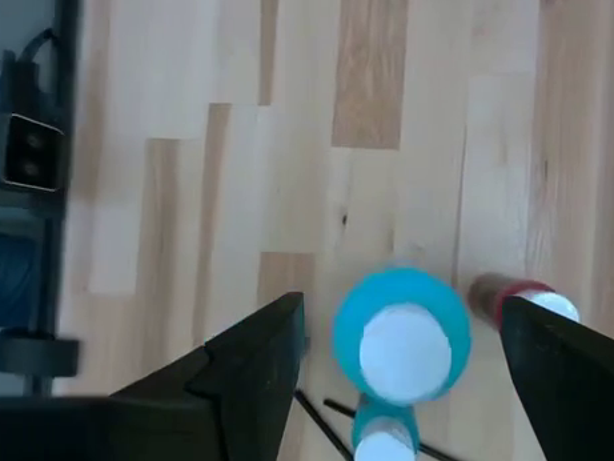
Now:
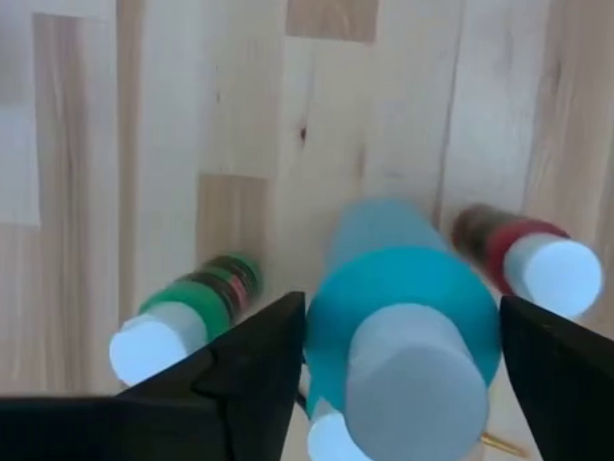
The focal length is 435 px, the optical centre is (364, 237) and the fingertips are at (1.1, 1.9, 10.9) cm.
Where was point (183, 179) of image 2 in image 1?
[247, 257]
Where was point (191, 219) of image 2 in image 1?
[252, 288]
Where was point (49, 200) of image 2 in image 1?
[144, 274]
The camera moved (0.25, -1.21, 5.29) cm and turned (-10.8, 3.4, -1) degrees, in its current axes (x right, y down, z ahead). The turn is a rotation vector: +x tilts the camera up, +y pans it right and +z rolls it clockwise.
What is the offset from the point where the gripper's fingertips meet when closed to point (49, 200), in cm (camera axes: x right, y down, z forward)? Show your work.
Same point in image 1: (144, 274)
Lens distortion: small
Without the rotation = (144, 274) rotated by (10.8, -3.4, 1) degrees = (110, 187)
Shift in x = 110 - 49 = 61 px
Pixels from centre = 110 - 364 = -254 px
Depth = (focal length · move right - pixels from centre · move ahead) / shift = (435 · 0.25 - (-254) · 5.29) / 61 = (108.75 - (-1343.66)) / 61 = 1452.41 / 61 = 23.8 cm
Right of the camera ≈ -17.5 cm
Down from the camera ≈ -2.1 cm
From the fingertips = (right, down, depth) - fingertips = (-17.5, -2.1, 23.8) - (1.1, 1.9, 10.9) = (-18.6, -4.0, 12.9) cm
Between the fingers? no
